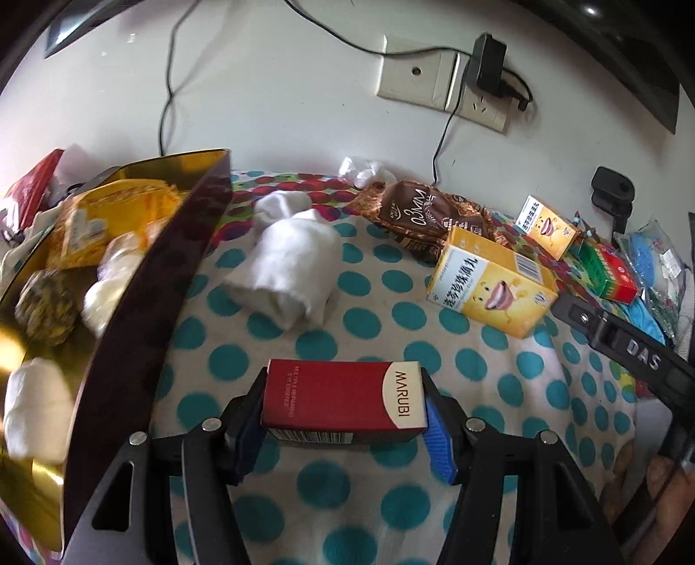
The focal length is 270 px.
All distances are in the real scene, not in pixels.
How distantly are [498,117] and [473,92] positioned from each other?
48 mm

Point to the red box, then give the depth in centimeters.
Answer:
[342,401], 9.1 centimeters

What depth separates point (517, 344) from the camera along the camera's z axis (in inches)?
6.57

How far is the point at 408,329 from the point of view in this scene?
0.17 metres

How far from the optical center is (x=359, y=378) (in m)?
0.10

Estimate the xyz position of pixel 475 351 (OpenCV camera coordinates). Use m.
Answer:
(0.088, 0.035, 0.160)

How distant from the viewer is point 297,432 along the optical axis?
0.09 metres

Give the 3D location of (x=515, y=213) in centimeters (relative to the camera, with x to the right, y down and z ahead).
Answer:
(26.7, -13.2, 33.5)

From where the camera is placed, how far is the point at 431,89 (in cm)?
22.7

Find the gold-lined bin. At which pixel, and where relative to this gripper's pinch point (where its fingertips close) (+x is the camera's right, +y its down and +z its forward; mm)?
(143, 313), offset (-102, -27, -21)

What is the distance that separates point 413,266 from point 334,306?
80mm

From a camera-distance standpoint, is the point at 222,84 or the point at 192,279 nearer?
the point at 192,279

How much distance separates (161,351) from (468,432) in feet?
0.51

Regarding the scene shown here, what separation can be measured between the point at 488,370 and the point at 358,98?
1.018 feet

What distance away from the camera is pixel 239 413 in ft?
0.26

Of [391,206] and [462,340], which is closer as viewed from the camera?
[462,340]

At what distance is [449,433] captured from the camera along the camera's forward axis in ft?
0.23

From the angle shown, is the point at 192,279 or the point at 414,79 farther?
the point at 414,79

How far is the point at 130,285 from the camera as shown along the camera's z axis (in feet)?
0.32
